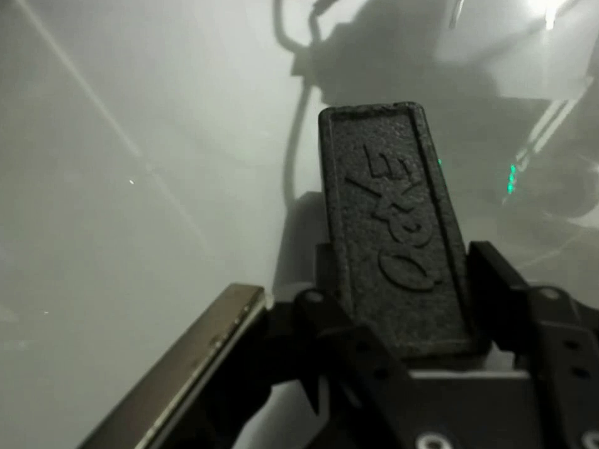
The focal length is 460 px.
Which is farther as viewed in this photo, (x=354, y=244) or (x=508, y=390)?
(x=354, y=244)

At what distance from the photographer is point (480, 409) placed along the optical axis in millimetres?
86

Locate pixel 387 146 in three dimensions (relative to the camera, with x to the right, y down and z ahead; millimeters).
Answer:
(36, -32, 185)

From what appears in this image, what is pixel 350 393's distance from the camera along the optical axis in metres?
0.085

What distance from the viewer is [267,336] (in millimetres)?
115

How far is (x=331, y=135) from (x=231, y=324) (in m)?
0.103

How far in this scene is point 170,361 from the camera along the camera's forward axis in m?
0.097

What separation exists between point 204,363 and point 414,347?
0.070 meters

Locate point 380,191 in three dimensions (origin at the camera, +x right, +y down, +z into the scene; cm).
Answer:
(3.1, -1.2, 17.1)

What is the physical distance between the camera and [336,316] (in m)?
0.112

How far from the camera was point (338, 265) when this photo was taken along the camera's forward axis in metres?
0.150

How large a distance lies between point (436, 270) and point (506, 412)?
7.1 cm

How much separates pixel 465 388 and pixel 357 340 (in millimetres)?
24

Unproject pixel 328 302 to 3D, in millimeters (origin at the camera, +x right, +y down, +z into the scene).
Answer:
(8, 20, 120)

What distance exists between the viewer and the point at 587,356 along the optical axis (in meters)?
0.091

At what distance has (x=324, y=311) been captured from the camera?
115 millimetres

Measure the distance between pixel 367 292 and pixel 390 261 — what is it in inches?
0.57

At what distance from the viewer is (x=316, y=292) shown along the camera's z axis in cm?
12.4

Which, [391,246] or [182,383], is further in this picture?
[391,246]

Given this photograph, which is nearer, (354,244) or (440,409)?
(440,409)

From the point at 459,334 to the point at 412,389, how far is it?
2.63 inches
